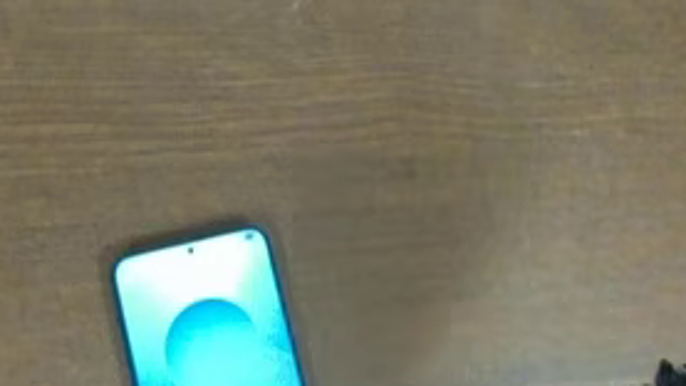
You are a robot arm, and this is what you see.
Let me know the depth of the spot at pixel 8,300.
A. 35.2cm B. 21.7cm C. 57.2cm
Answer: A
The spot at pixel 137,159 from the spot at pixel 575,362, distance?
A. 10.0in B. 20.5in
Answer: A
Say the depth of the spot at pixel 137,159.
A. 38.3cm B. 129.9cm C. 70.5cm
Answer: A
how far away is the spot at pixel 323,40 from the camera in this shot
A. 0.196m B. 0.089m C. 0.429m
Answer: C
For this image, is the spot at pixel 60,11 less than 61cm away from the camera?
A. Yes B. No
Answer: A
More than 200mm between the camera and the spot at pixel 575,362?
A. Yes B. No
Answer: A
